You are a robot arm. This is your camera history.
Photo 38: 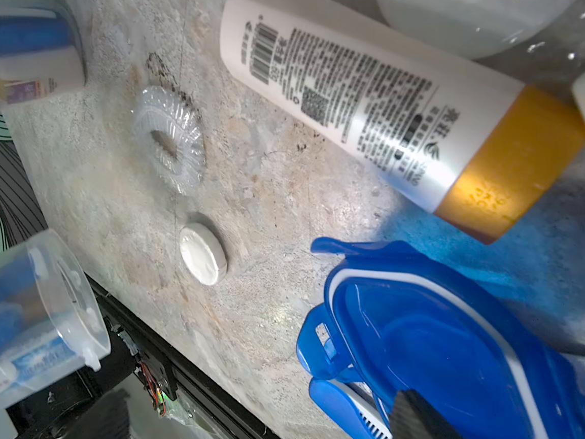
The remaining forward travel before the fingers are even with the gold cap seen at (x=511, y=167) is 0.022 metres.
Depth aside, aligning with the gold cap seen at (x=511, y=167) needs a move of 0.066 metres to the right and 0.058 metres up.
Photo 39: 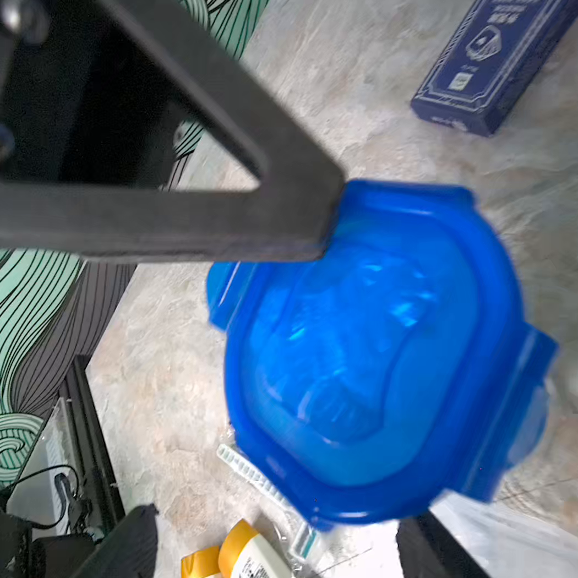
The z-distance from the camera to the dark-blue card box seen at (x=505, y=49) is 0.228 metres.
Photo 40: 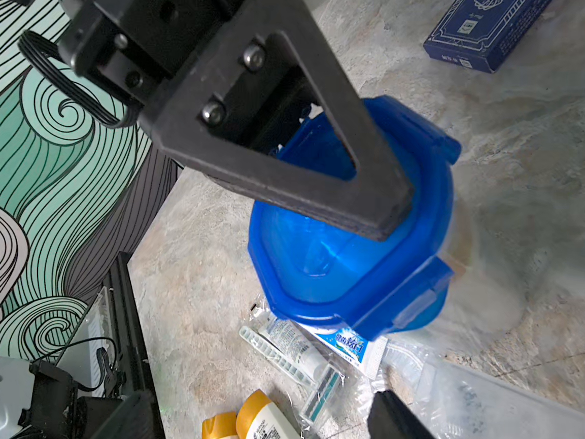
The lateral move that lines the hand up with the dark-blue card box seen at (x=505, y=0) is 0.183 metres to the right.
